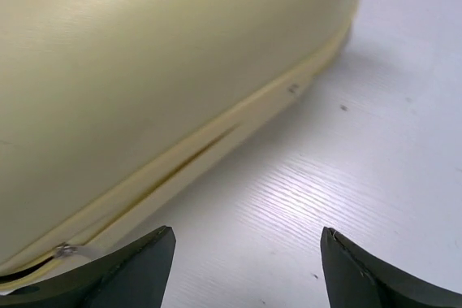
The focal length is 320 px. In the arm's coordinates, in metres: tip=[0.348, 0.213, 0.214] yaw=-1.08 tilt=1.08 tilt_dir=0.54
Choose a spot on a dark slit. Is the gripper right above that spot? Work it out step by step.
Dark slit: at (203, 150)
Where the gripper would land: (268, 249)
Gap right in the image ~ -0.049 m
Gap up in the image ~ 0.077 m
Image right, in the arm's axes = (cos(yaw), sin(yaw)) = (cos(-1.08), sin(-1.08)) = (0.471, -0.882)
Image up, in the arm's axes = (-sin(yaw), cos(yaw)) = (0.882, 0.471)
Move = gap right * image right + gap up * image up = -0.049 * (0.471, -0.882) + 0.077 * (0.882, 0.471) = (0.045, 0.079) m
Goal = tip + move = (0.348, 0.213) + (0.045, 0.079) = (0.393, 0.292) m
Distance to move = sqrt(0.045**2 + 0.079**2) = 0.091 m
Lined up (within 0.02 m)? 0.091 >= 0.02, so no
